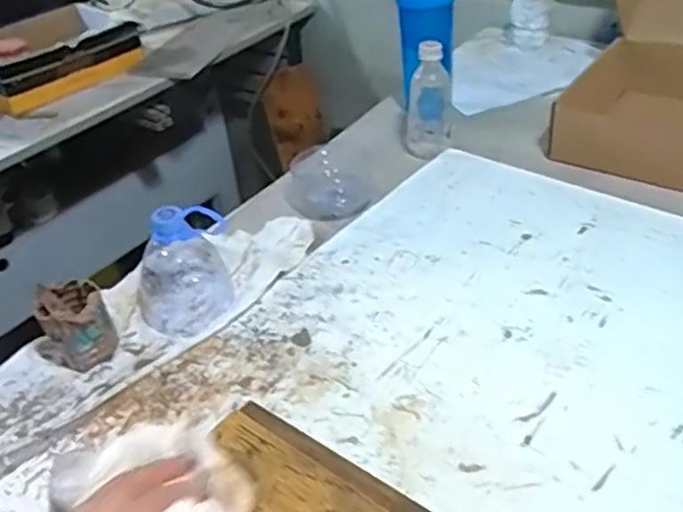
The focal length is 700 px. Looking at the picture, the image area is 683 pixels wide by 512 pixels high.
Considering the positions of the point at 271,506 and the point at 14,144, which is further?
the point at 14,144

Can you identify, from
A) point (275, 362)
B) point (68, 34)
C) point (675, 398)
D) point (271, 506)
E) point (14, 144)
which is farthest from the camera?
point (68, 34)

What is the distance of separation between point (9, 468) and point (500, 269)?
53.8 cm

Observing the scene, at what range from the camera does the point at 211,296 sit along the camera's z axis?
81.3 cm

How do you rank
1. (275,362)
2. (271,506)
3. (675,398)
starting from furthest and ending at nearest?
1. (275,362)
2. (675,398)
3. (271,506)

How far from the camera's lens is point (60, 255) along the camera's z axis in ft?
5.972

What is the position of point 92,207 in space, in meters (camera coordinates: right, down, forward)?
(-0.652, -0.127, 1.848)

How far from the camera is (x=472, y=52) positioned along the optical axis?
4.370 feet

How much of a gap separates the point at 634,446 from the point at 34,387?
0.576 m

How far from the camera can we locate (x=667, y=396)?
636 millimetres

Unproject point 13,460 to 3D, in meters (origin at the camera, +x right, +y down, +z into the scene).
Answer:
(-0.301, 0.188, 0.646)

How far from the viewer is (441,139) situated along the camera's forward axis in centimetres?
103.7

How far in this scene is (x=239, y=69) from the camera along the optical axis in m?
2.044

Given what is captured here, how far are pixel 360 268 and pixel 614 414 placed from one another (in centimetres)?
32.3

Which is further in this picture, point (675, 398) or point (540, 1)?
point (540, 1)

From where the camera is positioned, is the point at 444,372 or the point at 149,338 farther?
the point at 149,338

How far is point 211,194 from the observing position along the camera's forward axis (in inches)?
83.00

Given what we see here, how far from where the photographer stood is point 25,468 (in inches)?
24.95

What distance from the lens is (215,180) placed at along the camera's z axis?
2107mm

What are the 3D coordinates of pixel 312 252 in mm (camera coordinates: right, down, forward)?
(-35, -4, 857)

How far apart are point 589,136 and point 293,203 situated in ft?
1.368

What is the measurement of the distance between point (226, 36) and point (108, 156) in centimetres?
52.5

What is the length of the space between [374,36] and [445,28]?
70.7 cm
